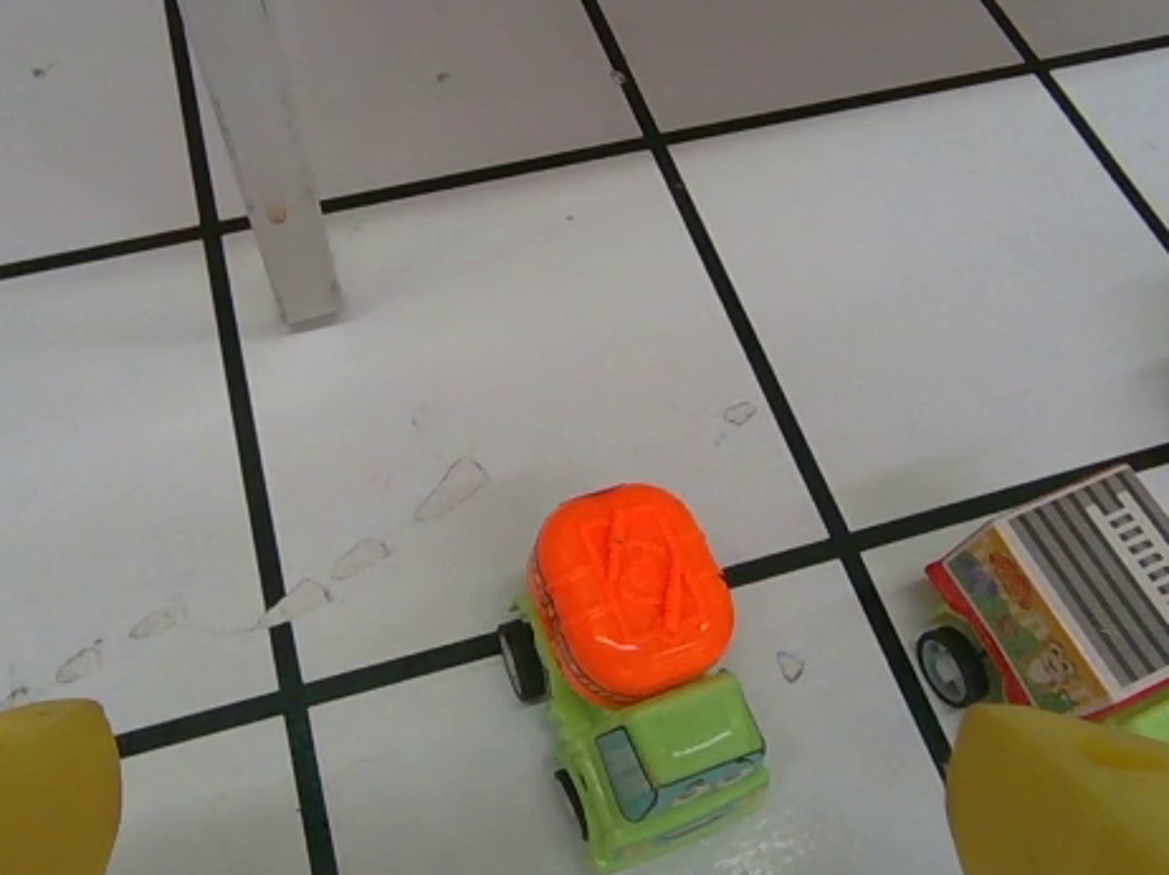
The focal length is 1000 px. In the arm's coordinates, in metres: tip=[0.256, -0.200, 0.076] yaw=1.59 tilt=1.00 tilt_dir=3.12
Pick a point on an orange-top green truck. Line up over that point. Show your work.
Orange-top green truck: pixel (631, 648)
Spot straight below the gripper: (503, 842)
Error right in the image ≈ 0.016 m
Error up in the image ≈ 0.021 m
Image right, in the arm's axes = (cos(yaw), sin(yaw)) = (cos(1.59), sin(1.59)) = (-0.019, 1.000)
Image up, in the arm's axes = (-sin(yaw), cos(yaw)) = (-1.000, -0.019)
Move = error right × image right + error up × image up = 0.016 × (-0.019, 1.000) + 0.021 × (-1.000, -0.019) = (-0.021, 0.016) m
New position = tip + move = (0.256, -0.200) + (-0.021, 0.016) = (0.235, -0.184) m
Distance to move = √((-0.021)² + 0.016²) = 0.026 m
Lined up to begin with (within 0.02 m)? 0.026 ≥ 0.02, so no
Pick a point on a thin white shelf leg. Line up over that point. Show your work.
Thin white shelf leg: pixel (234, 56)
Spot straight below the gripper: (503, 842)
Error right in the image ≈ -0.041 m
Error up in the image ≈ 0.092 m
Image right, in the arm's axes = (cos(yaw), sin(yaw)) = (cos(1.59), sin(1.59)) = (-0.019, 1.000)
Image up, in the arm's axes = (-sin(yaw), cos(yaw)) = (-1.000, -0.019)
Move = error right × image right + error up × image up = -0.041 × (-0.019, 1.000) + 0.092 × (-1.000, -0.019) = (-0.091, -0.043) m
New position = tip + move = (0.256, -0.200) + (-0.091, -0.043) = (0.165, -0.243) m
Distance to move = √((-0.091)² + (-0.043)²) = 0.101 m
Lined up to begin with (within 0.02 m)? 0.101 ≥ 0.02, so no
